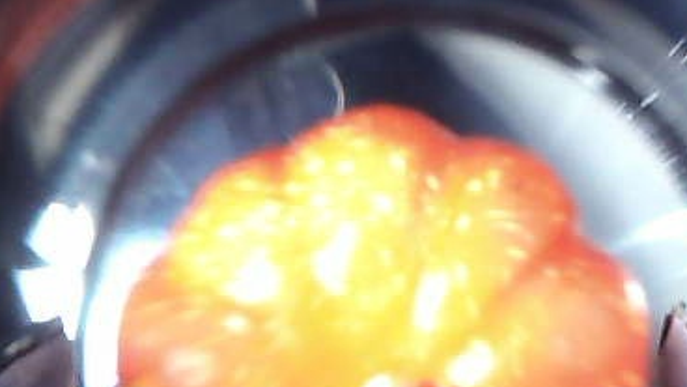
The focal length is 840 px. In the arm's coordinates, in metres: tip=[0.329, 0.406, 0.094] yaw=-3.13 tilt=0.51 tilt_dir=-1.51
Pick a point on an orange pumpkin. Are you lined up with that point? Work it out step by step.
Orange pumpkin: at (316, 286)
Where the gripper would land: (369, 336)
Offset right in the image ≈ -0.006 m
Offset up in the image ≈ 0.007 m
Image right, in the arm's axes = (cos(yaw), sin(yaw)) = (cos(-3.13), sin(-3.13)) = (-1.000, -0.012)
Image up, in the arm's axes = (-sin(yaw), cos(yaw)) = (0.012, -1.000)
Move = offset right · image right + offset up · image up = -0.006 · (-1.000, -0.012) + 0.007 · (0.012, -1.000) = (0.006, -0.007) m
Goal = tip + move = (0.329, 0.406) + (0.006, -0.007) = (0.335, 0.399) m
Distance to move = √(0.006² + (-0.007)²) = 0.009 m
Lined up (within 0.02 m)? 0.009 < 0.02, so yes
